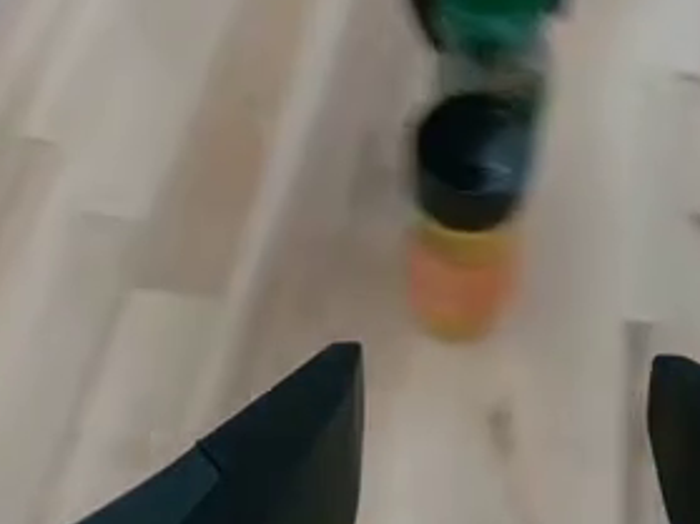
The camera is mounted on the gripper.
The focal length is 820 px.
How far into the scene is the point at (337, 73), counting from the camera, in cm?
44.0 cm
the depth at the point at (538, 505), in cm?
32.1 cm
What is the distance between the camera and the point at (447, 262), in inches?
11.8 in
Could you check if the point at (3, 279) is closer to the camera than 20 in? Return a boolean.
true
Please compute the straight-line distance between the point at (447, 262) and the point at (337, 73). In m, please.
0.178 m
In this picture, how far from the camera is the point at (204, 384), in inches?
14.0 in
